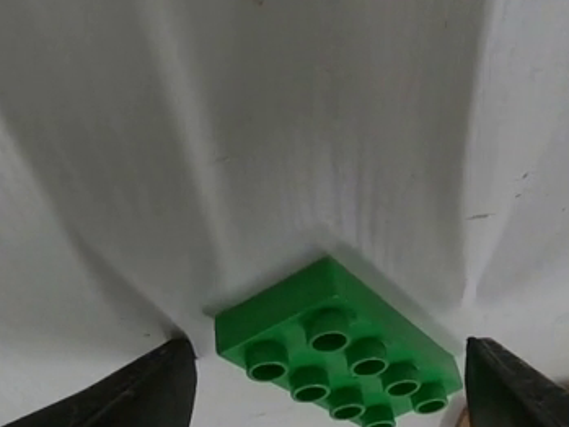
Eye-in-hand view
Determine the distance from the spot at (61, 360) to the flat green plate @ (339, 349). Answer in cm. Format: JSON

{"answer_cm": 6.4}

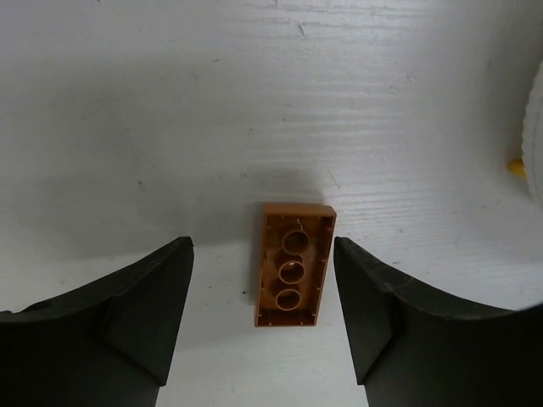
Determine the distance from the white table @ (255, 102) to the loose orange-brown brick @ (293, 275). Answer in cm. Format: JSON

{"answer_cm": 8.1}

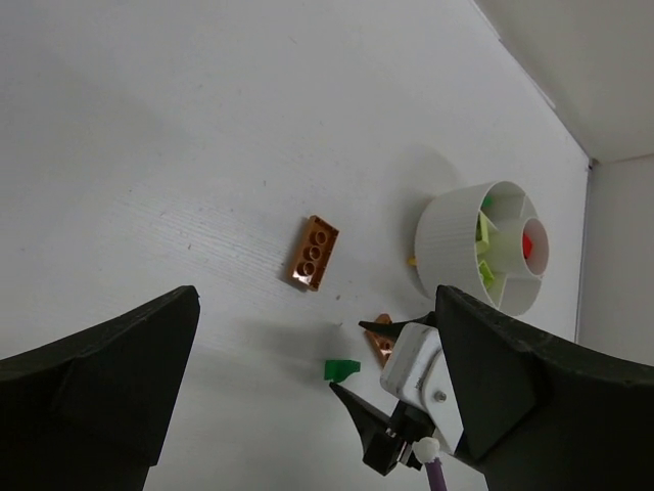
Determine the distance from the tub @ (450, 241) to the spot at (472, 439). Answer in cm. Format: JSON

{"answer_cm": 30.7}

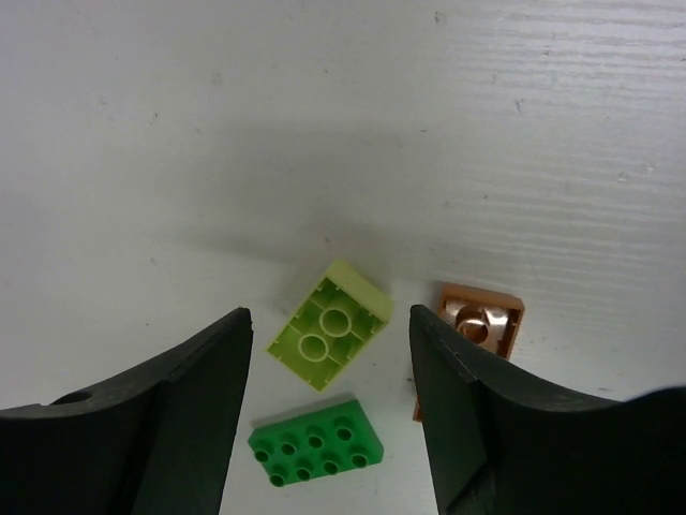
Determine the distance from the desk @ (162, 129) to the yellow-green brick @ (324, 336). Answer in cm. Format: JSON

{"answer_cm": 11.4}

